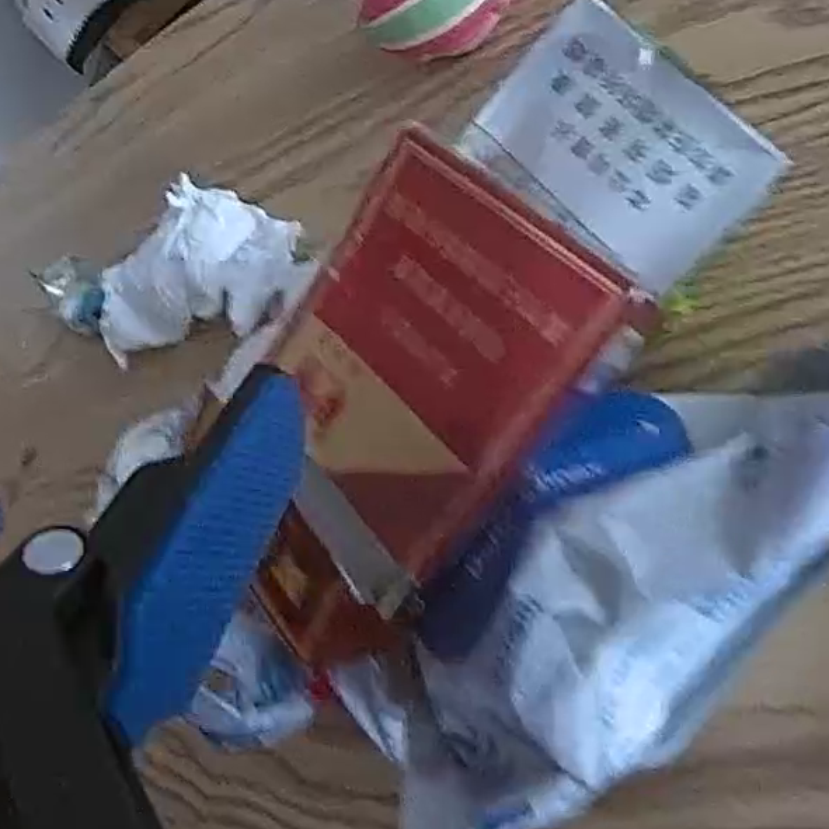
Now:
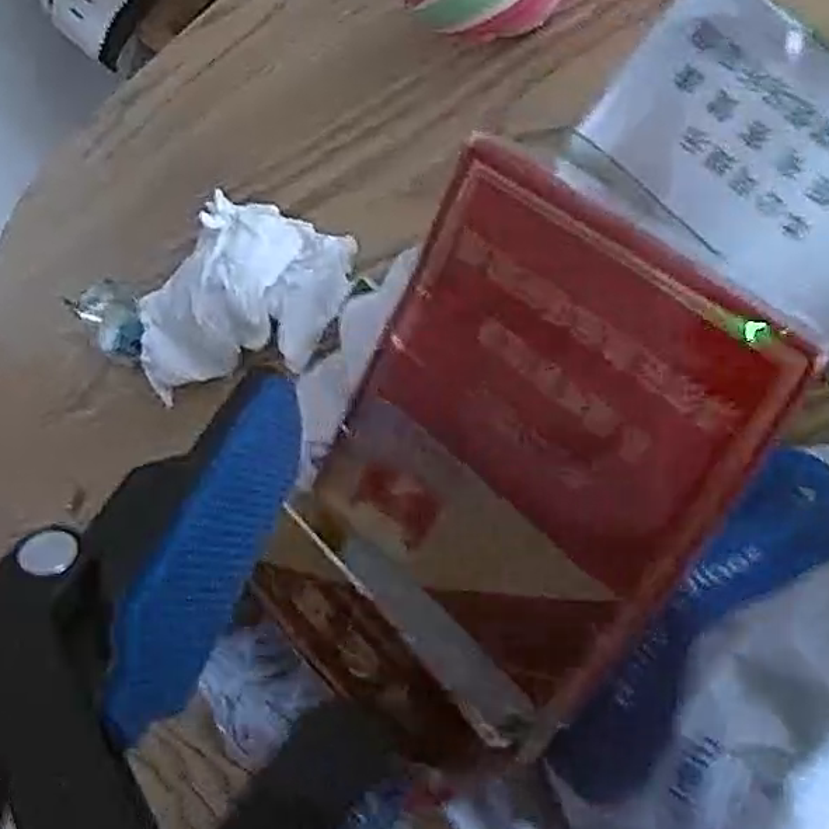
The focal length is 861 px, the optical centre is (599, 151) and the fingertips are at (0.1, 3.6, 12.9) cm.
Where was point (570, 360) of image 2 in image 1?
[457, 287]
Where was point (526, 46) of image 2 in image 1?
[461, 66]
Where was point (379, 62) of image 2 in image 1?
[335, 74]
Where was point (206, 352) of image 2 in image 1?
[163, 320]
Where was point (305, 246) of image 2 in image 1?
[257, 228]
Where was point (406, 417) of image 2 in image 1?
[329, 331]
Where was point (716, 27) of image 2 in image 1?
[583, 43]
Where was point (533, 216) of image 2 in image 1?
[445, 182]
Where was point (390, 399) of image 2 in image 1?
[320, 317]
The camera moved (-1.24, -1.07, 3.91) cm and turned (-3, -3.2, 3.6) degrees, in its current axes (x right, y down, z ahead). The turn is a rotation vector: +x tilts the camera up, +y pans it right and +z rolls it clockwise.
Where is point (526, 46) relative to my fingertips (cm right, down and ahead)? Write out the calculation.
In image 1: (461, 66)
Lens distortion: too large to triangulate
Depth ≈ 26.6 cm
Right of the camera = (x - centre x) * depth / focal length = (526 - 599) * 26.6 / 861 = -2.3 cm
Down from the camera = (y - centre y) * depth / focal length = (46 - 151) * 26.6 / 861 = -3.2 cm
From the fingertips = (right, down, depth) - fingertips = (-2.3, -3.2, 26.6) - (0.1, 3.6, 12.9) = (-2.4, -6.8, 13.7) cm
Is that point where the fingertips would close? no
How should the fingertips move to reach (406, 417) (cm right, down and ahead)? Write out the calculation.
In image 1: (329, 331)
Lens distortion: large, but it has little effect on this depth
With the camera's turn undone = (329, 331) rotated by (3, 3.2, -3.6) degrees = (393, 297)
Disparity in y = 297 - 417 = -120 px
Pixels from centre = 297 - 151 = 146 px
Depth = (focal length * move down - pixels from centre * move ahead) / disparity = (861 * (-1.07) - 146 * 3.91) / (-120) = (-921.27 - 570.86) / (-120) = -1492.13 / (-120) = 12.4 cm
Right of the camera ≈ -2.9 cm
Down from the camera ≈ 4.0 cm
From the fingertips = (right, down, depth) - fingertips = (-2.9, 4.0, 12.4) - (0.1, 3.6, 12.9) = (-3.0, 0.4, -0.5) cm
Is that point where the fingertips would close? maybe
